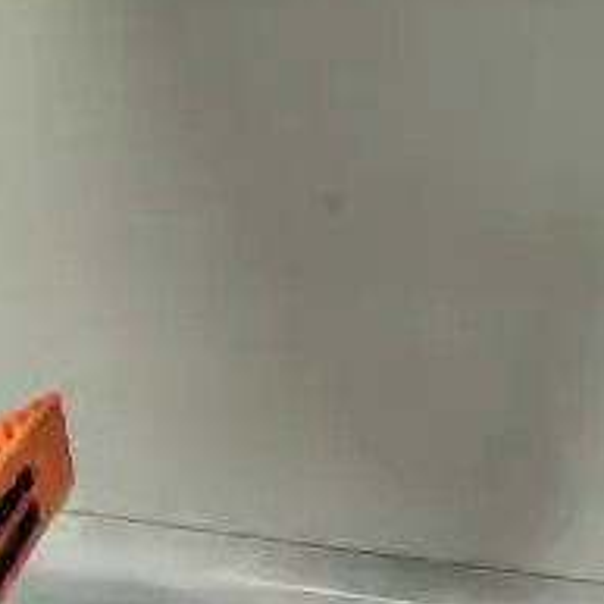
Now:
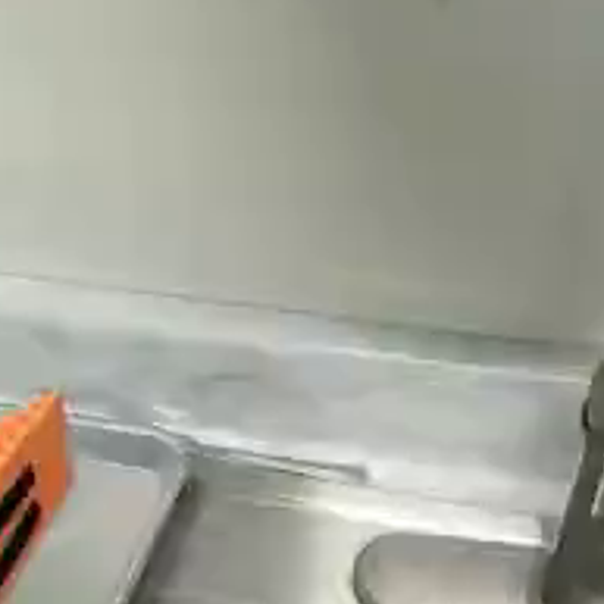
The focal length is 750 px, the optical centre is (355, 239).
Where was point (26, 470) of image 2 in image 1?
on the gripper
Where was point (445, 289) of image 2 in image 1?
[361, 509]
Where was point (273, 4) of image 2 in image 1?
[138, 202]
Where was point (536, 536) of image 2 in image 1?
out of view
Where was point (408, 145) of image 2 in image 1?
[306, 355]
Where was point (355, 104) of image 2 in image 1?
[241, 310]
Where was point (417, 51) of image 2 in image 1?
[309, 256]
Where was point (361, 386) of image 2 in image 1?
out of view
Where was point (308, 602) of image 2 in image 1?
out of view
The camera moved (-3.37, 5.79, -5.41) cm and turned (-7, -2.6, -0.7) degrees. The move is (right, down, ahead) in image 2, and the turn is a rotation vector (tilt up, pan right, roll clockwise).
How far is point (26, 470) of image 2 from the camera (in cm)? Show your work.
In image 1: it moves with the camera, so can't triangulate
Depth: about 16.1 cm
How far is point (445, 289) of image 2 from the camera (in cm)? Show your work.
In image 1: (361, 509)
Lens distortion: small
With the camera's turn undone = (361, 509) rotated by (7, 2.6, 0.7) degrees = (392, 410)
Shift in y = 410 - 289 = 121 px
Pixels from centre = 410 - 239 = 171 px
Depth = (focal length * move down - pixels from centre * move ahead) / shift = (750 * 5.79 - 171 * (-5.41)) / 121 = (4342.5 - (-925.11)) / 121 = 5267.61 / 121 = 43.5 cm
